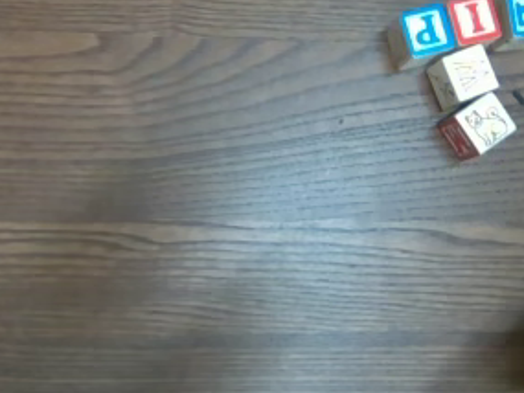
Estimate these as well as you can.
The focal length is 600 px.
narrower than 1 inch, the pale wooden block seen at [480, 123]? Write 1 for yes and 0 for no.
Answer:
0
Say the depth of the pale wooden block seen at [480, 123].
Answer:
about 14.8 inches
